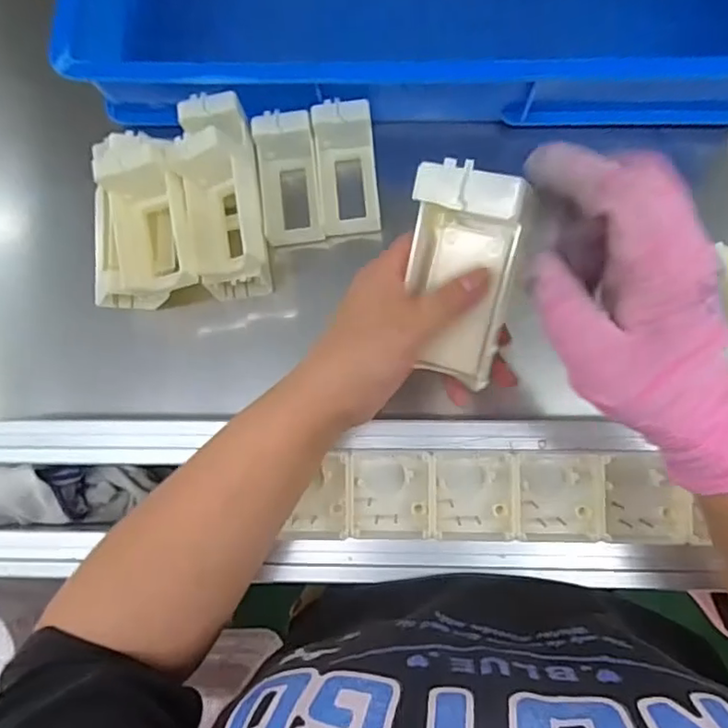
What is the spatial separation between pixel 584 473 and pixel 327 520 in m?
0.16

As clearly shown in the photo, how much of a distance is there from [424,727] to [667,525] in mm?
216

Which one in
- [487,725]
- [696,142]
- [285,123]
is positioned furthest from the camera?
[696,142]

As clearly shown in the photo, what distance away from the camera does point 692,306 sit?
0.755 ft

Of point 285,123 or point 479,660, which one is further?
point 285,123

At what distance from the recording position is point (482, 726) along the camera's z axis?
8.77 inches

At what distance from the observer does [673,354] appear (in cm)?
23.5

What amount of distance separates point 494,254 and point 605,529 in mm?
183

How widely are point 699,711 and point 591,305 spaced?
16.1 centimetres

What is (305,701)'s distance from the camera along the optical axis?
235 millimetres

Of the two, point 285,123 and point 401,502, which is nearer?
point 401,502

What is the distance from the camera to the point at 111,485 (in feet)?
1.42

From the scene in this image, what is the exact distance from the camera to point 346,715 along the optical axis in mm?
228

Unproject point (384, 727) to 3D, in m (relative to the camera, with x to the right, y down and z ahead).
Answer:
(0.008, 0.136, 0.222)

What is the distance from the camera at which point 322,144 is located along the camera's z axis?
0.54m

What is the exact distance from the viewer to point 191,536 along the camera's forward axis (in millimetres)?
294

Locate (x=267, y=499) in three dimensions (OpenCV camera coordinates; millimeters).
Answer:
(-49, 69, 303)

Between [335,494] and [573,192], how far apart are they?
22.5 centimetres

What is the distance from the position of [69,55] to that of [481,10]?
401mm

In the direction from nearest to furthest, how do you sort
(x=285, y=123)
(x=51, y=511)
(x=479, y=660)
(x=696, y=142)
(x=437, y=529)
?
(x=479, y=660)
(x=437, y=529)
(x=51, y=511)
(x=285, y=123)
(x=696, y=142)

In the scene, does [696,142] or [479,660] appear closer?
[479,660]

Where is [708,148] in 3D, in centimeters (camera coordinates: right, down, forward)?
(32.8, -20.5, 56.8)

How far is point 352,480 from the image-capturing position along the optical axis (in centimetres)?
36.6
